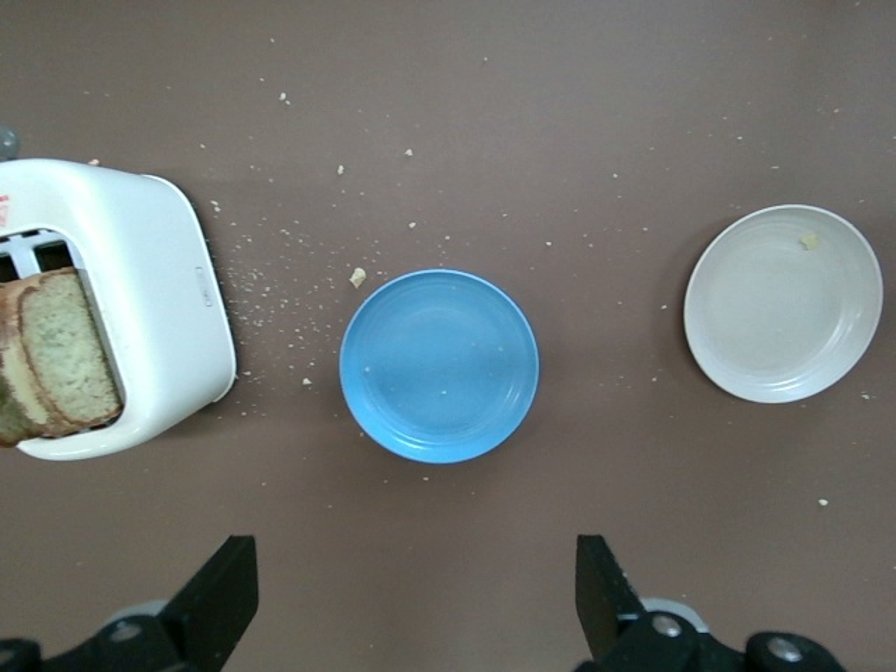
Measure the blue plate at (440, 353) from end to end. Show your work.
True span ≈ 19.7 cm
Edge pixels: (340, 366), (538, 366)
Apparent span = 538 - 340 = 198 px
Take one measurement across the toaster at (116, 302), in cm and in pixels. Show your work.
True span ≈ 21.5 cm
Edge pixels: (101, 167), (132, 446)
Apparent span = √((132 - 101)² + (446 - 167)²) = 281 px
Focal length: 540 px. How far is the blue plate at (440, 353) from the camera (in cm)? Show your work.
Distance = focal length · true span / apparent span = 540 · 19.7 / 198 = 53.7 cm
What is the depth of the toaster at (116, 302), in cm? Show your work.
Distance = focal length · true span / apparent span = 540 · 21.5 / 281 = 41.3 cm
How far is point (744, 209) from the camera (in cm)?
53.6
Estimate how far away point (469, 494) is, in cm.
58.7
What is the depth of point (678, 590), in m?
0.609
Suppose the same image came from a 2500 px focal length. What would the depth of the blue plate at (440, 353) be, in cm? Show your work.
Distance = focal length · true span / apparent span = 2500 · 19.7 / 198 = 248.7 cm
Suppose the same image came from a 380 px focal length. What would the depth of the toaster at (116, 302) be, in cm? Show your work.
Distance = focal length · true span / apparent span = 380 · 21.5 / 281 = 29.1 cm
